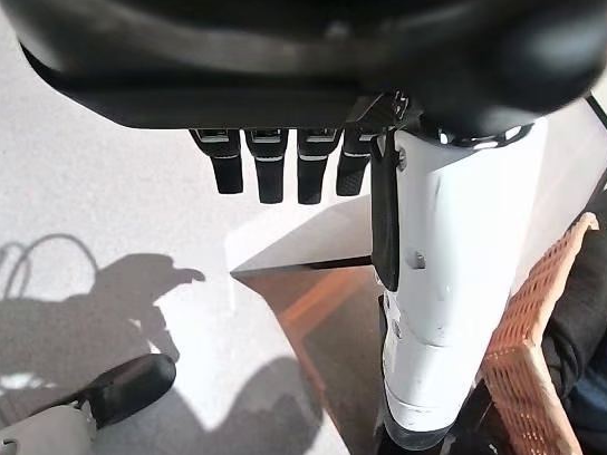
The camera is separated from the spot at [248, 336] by 57.8 cm.
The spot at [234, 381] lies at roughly 54.6 cm from the camera.
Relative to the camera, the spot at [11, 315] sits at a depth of 44.4 cm.
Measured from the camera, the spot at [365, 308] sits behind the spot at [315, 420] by 11.2 cm.
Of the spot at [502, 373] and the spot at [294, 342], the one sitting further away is the spot at [294, 342].
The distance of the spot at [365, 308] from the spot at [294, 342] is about 16.6 cm.
